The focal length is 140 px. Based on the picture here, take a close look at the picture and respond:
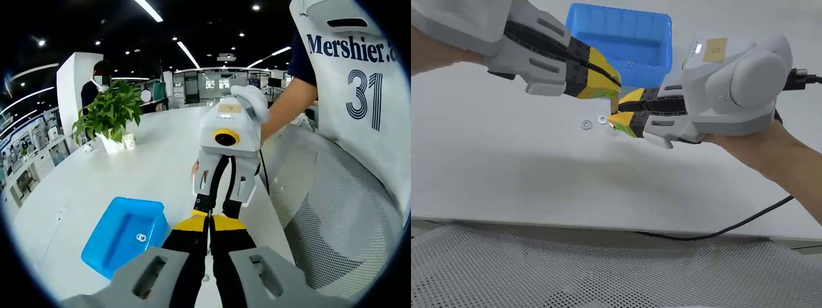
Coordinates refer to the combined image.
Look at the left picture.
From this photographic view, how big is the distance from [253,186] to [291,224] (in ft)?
0.533

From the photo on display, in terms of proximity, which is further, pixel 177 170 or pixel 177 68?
pixel 177 68

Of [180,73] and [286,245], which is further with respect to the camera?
[180,73]

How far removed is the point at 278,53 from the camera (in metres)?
3.285

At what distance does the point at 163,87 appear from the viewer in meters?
1.618

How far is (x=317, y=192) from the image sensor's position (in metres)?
0.191

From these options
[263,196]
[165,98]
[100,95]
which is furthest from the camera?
[165,98]

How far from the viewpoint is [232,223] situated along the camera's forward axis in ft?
0.306

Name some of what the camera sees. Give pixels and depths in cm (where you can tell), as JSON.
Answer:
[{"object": "small washer", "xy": [140, 237], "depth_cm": 19.9}, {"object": "potted plant", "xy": [106, 115], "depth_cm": 43.1}, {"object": "numbered vest", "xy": [350, 96]}]

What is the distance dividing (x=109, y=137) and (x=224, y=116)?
0.568 m

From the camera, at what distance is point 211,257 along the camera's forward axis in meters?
0.174

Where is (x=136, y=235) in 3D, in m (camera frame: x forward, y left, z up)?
(0.205, 0.140, -0.158)

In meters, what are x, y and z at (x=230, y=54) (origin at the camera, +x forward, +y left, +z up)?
(4.057, -0.839, 3.769)

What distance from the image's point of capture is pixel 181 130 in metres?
0.771

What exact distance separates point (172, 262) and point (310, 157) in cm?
30.0

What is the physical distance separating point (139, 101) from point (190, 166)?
40.9cm

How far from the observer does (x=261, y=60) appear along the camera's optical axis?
411.9cm

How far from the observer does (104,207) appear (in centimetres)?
25.9
